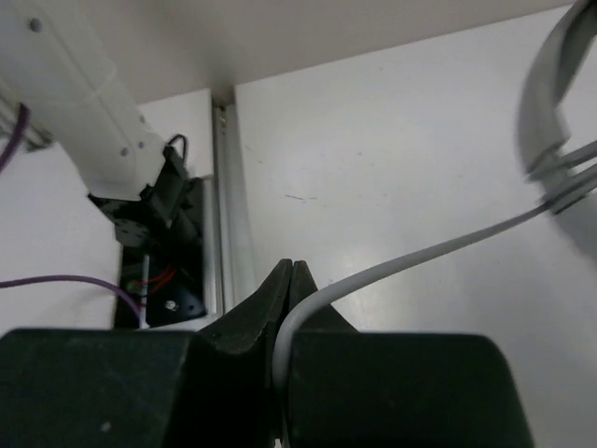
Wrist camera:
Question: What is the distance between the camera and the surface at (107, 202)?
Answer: It's about 32.5 cm away.

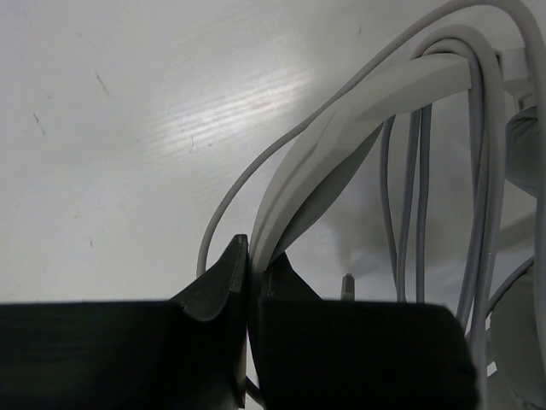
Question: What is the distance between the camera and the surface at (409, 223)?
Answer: It's about 23.8 cm away.

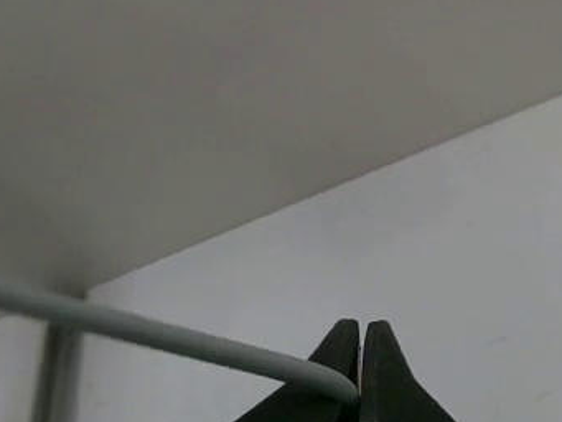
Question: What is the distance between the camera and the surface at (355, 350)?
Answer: It's about 12.0 cm away.

